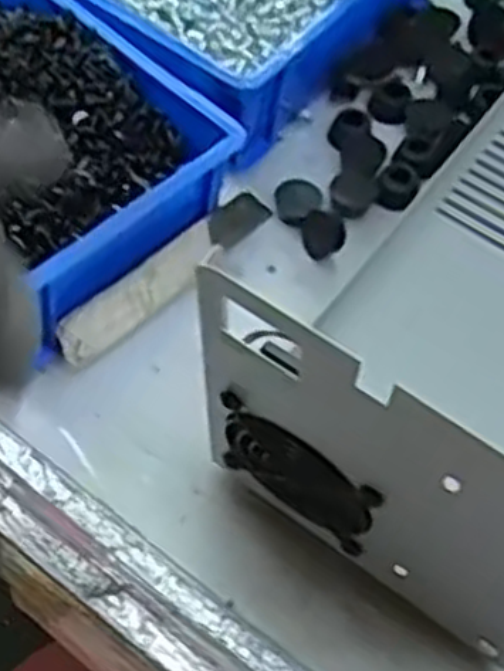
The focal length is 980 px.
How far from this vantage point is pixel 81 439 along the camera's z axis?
0.444 meters

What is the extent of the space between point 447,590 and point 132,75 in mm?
284

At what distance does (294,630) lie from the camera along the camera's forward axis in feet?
1.318

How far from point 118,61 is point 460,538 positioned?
27.7 centimetres

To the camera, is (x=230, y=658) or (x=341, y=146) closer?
(x=230, y=658)

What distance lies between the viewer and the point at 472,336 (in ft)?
1.525

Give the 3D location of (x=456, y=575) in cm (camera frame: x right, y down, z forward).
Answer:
(8.0, 9.4, 38.2)

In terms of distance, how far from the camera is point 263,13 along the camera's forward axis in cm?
57.1

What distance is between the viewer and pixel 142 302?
475mm

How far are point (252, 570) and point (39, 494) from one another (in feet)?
0.329

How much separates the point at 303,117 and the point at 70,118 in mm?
154

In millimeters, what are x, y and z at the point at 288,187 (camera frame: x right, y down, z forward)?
(18, -75, 532)

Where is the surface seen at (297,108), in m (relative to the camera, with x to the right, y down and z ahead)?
(0.023, -0.122, 0.563)

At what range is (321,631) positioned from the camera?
0.403 meters

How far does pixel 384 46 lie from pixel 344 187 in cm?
10.2

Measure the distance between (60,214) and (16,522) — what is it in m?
0.141

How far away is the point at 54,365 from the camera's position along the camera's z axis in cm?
46.2

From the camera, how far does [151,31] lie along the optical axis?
0.512 m

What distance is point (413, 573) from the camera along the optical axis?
0.383 metres
